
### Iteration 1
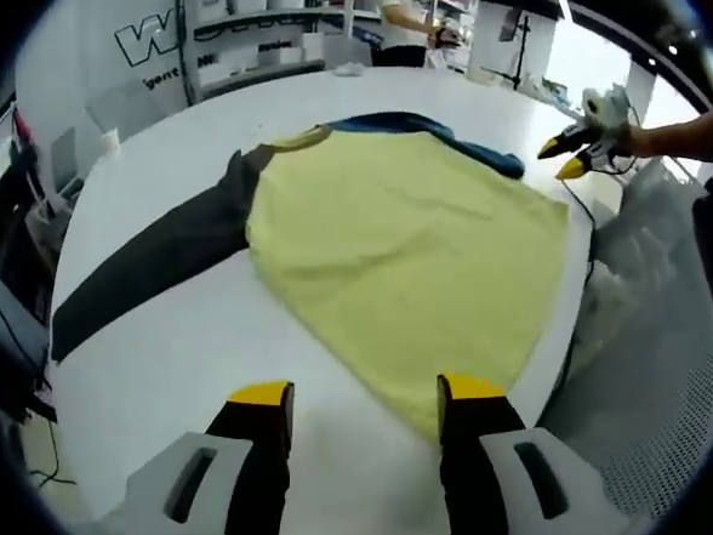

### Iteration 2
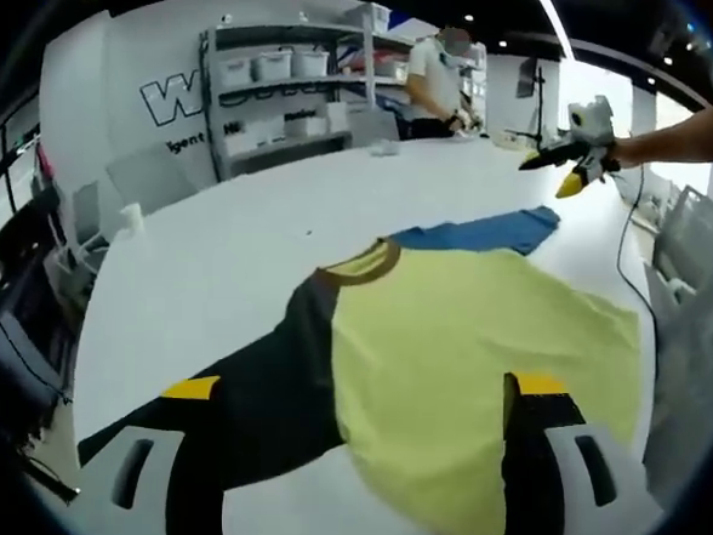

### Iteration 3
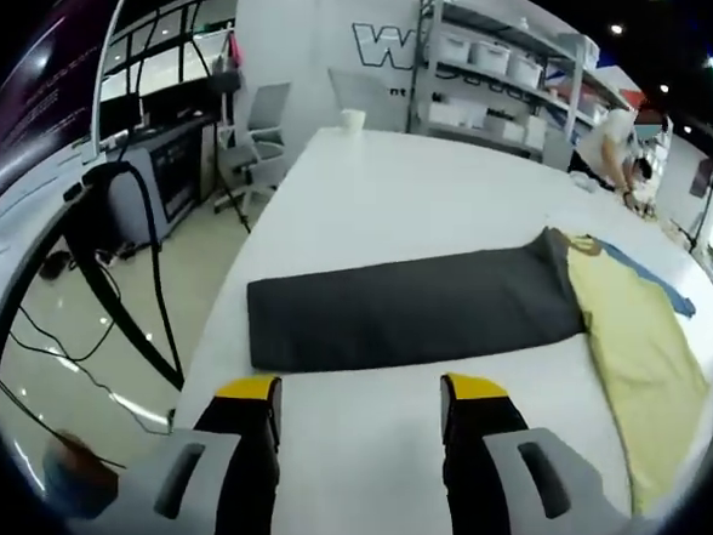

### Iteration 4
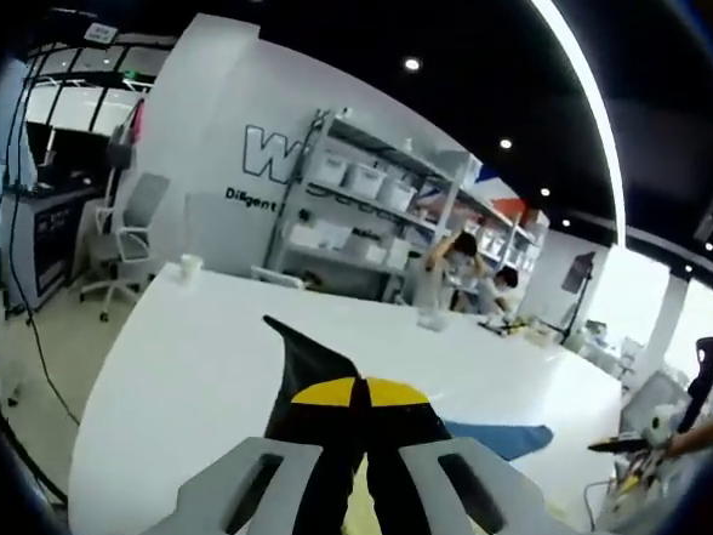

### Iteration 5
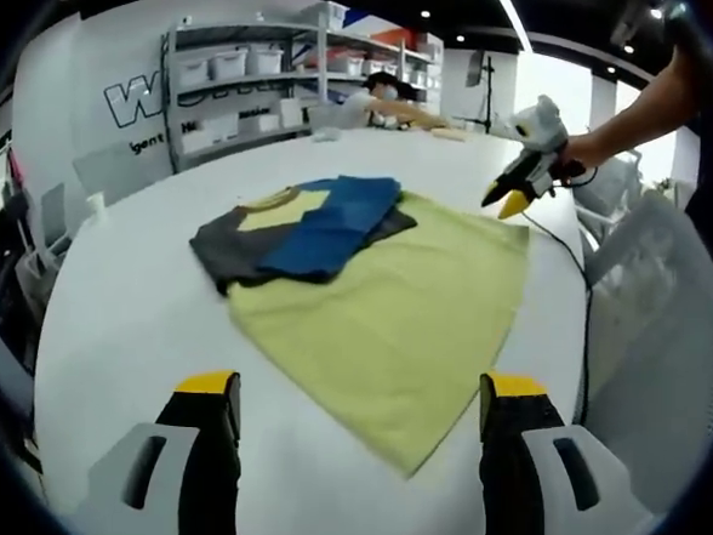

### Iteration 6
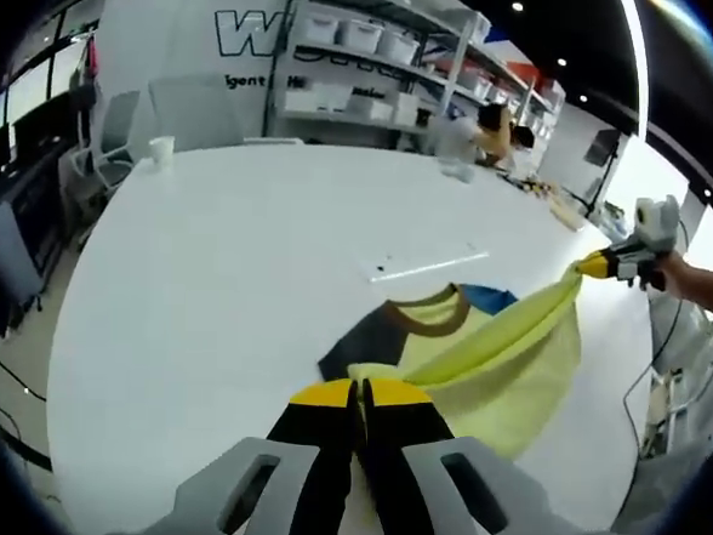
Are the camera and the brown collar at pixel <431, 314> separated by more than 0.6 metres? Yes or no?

No

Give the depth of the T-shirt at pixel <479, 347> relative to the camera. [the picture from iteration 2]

0.228 metres

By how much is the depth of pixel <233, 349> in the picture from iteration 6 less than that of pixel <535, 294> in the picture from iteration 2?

0.054 metres

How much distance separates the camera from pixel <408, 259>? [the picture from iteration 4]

2.643 metres

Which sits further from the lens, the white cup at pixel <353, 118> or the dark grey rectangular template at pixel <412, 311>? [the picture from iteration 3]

The white cup

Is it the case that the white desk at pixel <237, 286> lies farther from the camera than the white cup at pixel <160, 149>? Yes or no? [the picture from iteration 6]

No

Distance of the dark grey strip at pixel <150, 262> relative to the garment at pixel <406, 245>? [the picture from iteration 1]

0.266 metres

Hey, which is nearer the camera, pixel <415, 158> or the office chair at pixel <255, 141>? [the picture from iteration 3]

Pixel <415, 158>

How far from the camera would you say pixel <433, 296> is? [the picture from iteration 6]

0.338 metres

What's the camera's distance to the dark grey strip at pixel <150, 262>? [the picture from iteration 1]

0.211 metres

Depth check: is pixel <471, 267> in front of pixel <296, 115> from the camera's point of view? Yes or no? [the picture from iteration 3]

Yes

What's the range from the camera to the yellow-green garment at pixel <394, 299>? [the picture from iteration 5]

0.235 metres

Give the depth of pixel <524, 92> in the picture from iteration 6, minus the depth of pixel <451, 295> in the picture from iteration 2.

2.204 metres

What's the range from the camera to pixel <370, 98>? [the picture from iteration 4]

2.456 metres

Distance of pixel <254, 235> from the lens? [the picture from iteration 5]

0.329 metres

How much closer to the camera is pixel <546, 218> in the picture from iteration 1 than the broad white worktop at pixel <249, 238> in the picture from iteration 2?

0.173 metres

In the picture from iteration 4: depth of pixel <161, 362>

0.344 metres

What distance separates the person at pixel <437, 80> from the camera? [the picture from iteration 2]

1.188 metres

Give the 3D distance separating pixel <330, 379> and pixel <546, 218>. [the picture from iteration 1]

0.321 metres

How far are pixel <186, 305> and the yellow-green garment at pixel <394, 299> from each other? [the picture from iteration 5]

0.217 metres

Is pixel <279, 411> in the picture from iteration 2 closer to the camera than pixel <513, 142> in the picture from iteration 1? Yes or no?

Yes

